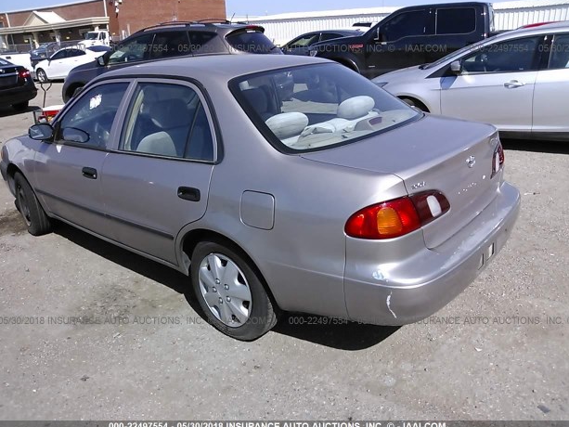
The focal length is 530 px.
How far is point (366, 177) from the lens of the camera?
8.22 feet

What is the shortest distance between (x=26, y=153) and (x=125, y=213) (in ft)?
5.62

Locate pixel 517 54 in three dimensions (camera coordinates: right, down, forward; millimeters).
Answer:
(2969, -2029, 6721)

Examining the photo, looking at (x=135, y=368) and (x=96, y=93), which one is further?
(x=96, y=93)

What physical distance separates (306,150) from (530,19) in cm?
2600

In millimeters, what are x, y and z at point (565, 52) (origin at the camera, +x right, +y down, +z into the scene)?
(3405, -1950, 6388)

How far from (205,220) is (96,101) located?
68.6 inches

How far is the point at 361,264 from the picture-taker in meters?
2.52

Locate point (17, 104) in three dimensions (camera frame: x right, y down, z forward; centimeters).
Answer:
(-674, -275, 1325)

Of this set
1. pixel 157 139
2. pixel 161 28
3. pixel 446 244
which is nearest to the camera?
pixel 446 244

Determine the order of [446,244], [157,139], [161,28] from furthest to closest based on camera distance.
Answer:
[161,28], [157,139], [446,244]

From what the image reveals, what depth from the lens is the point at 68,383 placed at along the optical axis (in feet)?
9.83

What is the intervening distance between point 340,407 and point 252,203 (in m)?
1.14

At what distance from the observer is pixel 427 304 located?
8.41 ft

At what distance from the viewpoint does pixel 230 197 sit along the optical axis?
287cm

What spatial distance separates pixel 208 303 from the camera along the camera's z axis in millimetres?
3349

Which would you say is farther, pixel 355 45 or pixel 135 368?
pixel 355 45

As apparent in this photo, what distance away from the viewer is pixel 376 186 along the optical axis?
2466 millimetres

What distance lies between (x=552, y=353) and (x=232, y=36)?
7562 mm

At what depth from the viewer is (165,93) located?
346 centimetres

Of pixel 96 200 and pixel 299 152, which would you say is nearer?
pixel 299 152

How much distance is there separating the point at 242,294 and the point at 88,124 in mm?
2061

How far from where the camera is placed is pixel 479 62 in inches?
274
